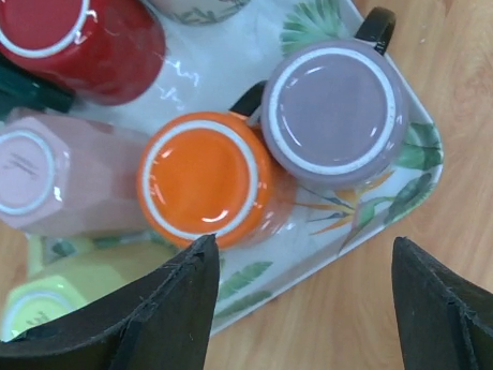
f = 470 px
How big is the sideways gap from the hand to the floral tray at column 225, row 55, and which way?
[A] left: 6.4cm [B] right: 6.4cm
A
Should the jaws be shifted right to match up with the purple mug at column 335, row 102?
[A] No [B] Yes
B
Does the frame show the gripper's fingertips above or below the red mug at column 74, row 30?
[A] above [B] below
B
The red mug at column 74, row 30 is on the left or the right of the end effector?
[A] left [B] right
A
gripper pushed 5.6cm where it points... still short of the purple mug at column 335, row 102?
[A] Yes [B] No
A
